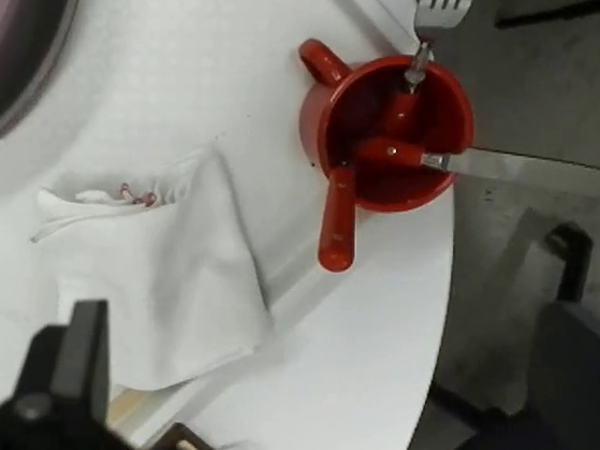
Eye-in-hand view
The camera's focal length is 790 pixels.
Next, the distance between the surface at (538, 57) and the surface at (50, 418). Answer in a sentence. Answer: The surface at (50, 418) lies at a distance from the surface at (538, 57) of about 145.3 cm.
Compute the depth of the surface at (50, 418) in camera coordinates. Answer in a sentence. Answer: Along the camera's viewing axis, the surface at (50, 418) is 10.6 cm out.
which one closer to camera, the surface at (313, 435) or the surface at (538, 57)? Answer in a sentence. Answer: Of the surface at (313, 435) and the surface at (538, 57), the shallower in depth is the surface at (313, 435).
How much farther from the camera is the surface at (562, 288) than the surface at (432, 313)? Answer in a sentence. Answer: Seen from the camera, the surface at (562, 288) lies further off than the surface at (432, 313) by about 90.6 cm.
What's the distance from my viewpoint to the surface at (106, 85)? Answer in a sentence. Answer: Measured from the camera, the surface at (106, 85) is 51.0 cm away.
